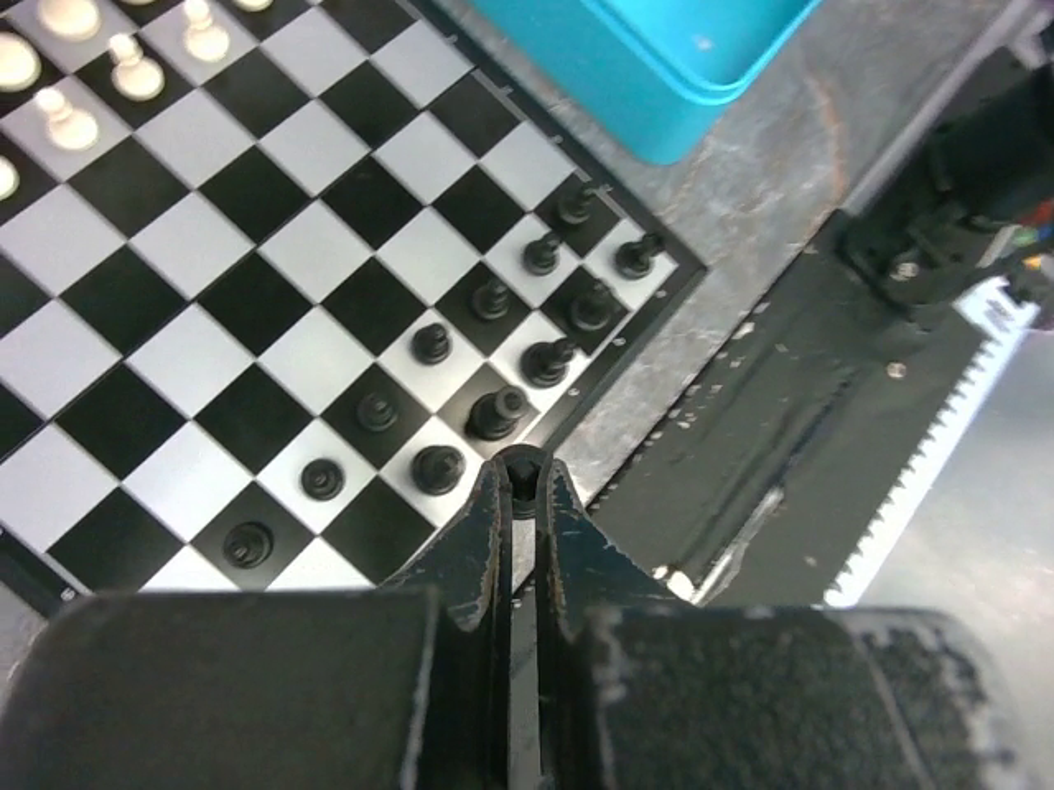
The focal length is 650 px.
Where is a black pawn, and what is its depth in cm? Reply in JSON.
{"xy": [437, 469], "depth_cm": 24.4}
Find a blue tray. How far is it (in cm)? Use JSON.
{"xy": [656, 66], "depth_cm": 26.8}
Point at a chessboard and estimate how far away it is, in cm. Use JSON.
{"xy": [298, 272], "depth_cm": 25.3}
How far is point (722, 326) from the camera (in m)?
0.317
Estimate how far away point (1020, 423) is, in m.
0.353
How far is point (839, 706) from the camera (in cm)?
3.0
